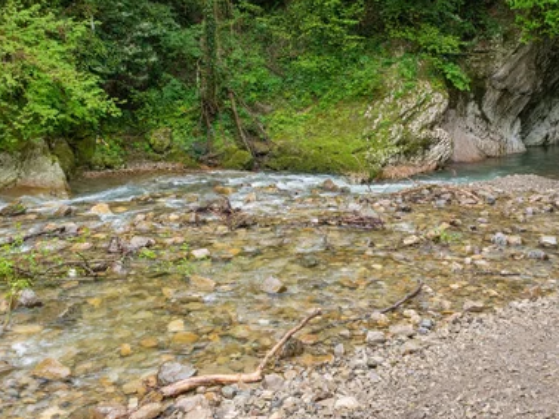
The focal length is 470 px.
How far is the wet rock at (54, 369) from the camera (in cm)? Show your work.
Edge pixels: (34, 367), (71, 375)
True span: about 31.5 cm
Apparent span = sqrt((71 - 34)^2 + (375 - 367)^2) = 38 px
Depth = focal length * true span / apparent span = 470 * 31.5 / 38 = 389.6 cm
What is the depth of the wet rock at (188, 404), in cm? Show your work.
Edge pixels: (175, 407), (204, 395)
True span: about 21.8 cm
Apparent span = sqrt((204 - 175)^2 + (407 - 395)^2) = 31 px
Depth = focal length * true span / apparent span = 470 * 21.8 / 31 = 330.5 cm
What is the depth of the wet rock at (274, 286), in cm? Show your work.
Edge pixels: (260, 286), (286, 286)
True span: about 29.6 cm
Apparent span = 286 - 260 = 26 px
Depth = focal length * true span / apparent span = 470 * 29.6 / 26 = 535.1 cm
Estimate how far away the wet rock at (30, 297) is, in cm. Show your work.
Edge pixels: (15, 303), (42, 303)
True span: about 28.7 cm
Apparent span = 42 - 15 = 27 px
Depth = focal length * true span / apparent span = 470 * 28.7 / 27 = 499.6 cm
